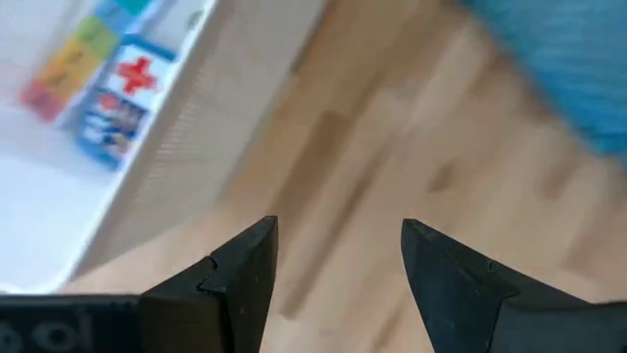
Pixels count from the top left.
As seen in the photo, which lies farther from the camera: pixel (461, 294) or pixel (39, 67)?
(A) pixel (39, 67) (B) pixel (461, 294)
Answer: A
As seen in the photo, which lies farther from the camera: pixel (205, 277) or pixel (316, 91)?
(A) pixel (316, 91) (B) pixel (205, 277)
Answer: A
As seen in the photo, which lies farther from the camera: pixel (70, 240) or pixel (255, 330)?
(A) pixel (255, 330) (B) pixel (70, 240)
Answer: B
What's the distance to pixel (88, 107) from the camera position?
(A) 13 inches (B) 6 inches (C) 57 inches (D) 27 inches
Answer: A
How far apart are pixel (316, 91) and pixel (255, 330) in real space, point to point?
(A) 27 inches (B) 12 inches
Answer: B
